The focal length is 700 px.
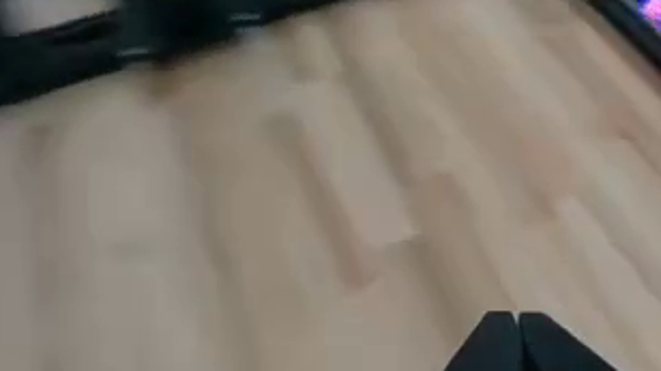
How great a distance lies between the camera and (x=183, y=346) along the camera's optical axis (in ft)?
1.605

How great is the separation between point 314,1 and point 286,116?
0.162 metres

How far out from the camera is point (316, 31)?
2.311 feet

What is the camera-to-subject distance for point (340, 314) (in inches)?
18.89

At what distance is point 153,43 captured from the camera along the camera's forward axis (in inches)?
27.62

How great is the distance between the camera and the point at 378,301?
1.574ft

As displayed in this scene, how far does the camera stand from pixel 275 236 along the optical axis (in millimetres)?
537

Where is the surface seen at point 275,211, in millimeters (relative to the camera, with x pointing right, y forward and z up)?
(-39, 554, -20)

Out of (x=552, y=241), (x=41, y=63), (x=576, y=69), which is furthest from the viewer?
(x=41, y=63)

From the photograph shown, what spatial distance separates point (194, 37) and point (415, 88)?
0.753 feet

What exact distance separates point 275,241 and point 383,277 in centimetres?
9.0

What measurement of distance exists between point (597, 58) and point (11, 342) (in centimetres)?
51.6

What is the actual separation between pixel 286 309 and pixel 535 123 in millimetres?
254

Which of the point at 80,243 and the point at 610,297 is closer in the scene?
the point at 610,297

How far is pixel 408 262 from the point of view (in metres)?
0.497

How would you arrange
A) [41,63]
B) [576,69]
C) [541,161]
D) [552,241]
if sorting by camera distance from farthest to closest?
[41,63] > [576,69] > [541,161] > [552,241]

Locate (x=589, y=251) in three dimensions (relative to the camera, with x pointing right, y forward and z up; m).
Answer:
(0.183, 0.471, -0.047)

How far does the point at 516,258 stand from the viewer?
1.573ft

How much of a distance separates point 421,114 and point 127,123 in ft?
0.853

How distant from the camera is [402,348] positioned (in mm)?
452

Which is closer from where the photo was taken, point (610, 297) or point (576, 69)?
point (610, 297)

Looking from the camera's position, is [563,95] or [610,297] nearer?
[610,297]

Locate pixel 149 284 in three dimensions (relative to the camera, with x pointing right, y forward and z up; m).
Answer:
(-0.127, 0.532, -0.072)
